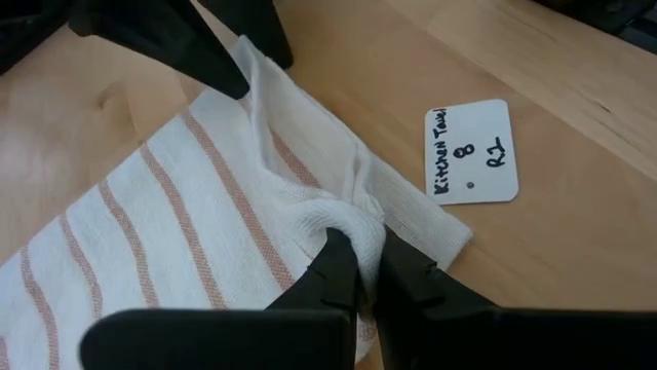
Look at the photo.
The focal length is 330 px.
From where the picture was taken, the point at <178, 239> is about 18.0 cm away.
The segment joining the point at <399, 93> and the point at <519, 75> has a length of 5.5 cm.
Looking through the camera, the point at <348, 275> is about 7.1 cm away.
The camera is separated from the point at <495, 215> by 12.9 cm.
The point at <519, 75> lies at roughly 15.2 cm from the camera.
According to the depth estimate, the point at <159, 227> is 18.9 cm from the camera.
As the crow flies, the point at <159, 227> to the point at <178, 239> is 1.8 cm.
